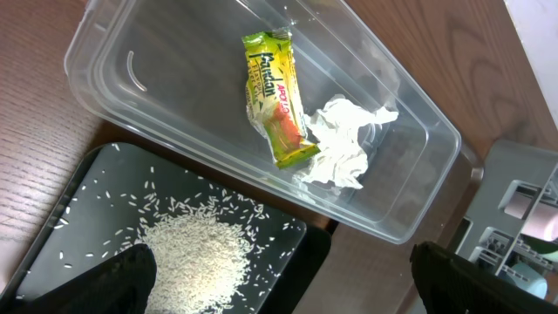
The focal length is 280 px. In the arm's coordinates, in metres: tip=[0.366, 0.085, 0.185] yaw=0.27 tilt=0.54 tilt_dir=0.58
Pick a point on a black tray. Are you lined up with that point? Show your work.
Black tray: at (113, 170)
Going straight down, the gripper lands at: (176, 140)
Offset right in the picture ≈ -0.052 m
Offset up in the picture ≈ -0.022 m
Picture right, in the arm's axes = (cos(yaw), sin(yaw)) = (cos(0.27), sin(0.27)) = (0.964, 0.267)
Picture up, in the arm's axes = (-sin(yaw), cos(yaw)) = (-0.267, 0.964)
Move = offset right · picture right + offset up · picture up = -0.052 · (0.964, 0.267) + (-0.022) · (-0.267, 0.964) = (-0.044, -0.035) m
Goal = tip + move = (0.366, 0.085) + (-0.044, -0.035) = (0.322, 0.050) m
Length of the move = √((-0.044)² + (-0.035)²) = 0.056 m
Lined up (within 0.02 m)? 0.056 ≥ 0.02, so no
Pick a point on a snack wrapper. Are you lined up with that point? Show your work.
Snack wrapper: at (274, 101)
Going straight down, the gripper lands at: (176, 140)
Offset right in the picture ≈ 0.086 m
Offset up in the picture ≈ 0.031 m
Picture right, in the arm's axes = (cos(yaw), sin(yaw)) = (cos(0.27), sin(0.27)) = (0.964, 0.267)
Picture up, in the arm's axes = (-sin(yaw), cos(yaw)) = (-0.267, 0.964)
Move = offset right · picture right + offset up · picture up = 0.086 · (0.964, 0.267) + 0.031 · (-0.267, 0.964) = (0.075, 0.053) m
Goal = tip + move = (0.366, 0.085) + (0.075, 0.053) = (0.441, 0.138) m
Length of the move = √(0.075² + 0.053²) = 0.092 m
Lined up (within 0.02 m)? 0.092 ≥ 0.02, so no
